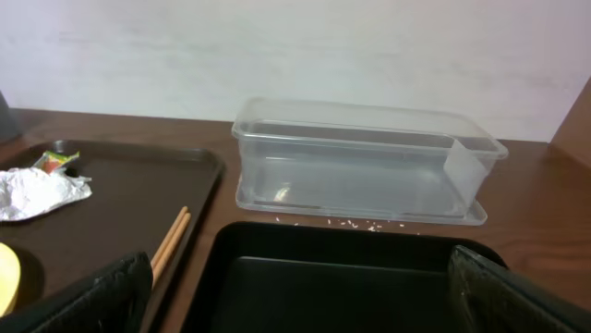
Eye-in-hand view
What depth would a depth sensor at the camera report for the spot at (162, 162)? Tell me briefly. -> 18.3 inches or so.
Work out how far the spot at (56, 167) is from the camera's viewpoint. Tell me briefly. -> Its depth is about 15.4 inches.
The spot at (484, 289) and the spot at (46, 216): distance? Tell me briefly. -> The distance is about 17.0 inches.
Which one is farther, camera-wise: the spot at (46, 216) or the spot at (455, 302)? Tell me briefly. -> The spot at (46, 216) is further away.
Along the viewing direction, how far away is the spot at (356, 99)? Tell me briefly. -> Looks like 23.3 inches.
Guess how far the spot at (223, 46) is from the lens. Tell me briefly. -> About 21.6 inches from the camera.
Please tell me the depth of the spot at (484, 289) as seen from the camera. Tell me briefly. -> I'd estimate 2.8 inches.
